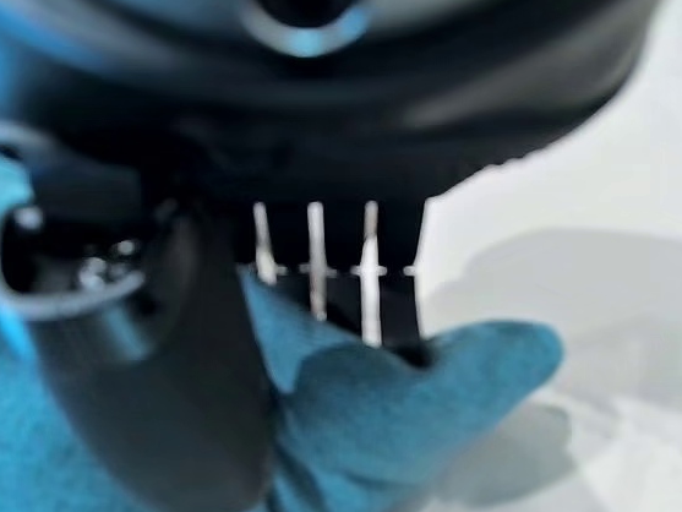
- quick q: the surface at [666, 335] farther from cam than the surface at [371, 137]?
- yes
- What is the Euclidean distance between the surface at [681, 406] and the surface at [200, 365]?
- 171 mm
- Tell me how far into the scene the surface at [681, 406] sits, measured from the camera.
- 135 mm
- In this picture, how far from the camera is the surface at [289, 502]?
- 83 mm
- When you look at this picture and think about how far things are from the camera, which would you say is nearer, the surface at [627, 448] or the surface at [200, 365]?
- the surface at [200, 365]
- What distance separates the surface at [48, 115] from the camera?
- 50 mm
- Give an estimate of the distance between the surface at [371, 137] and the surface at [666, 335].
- 165 mm
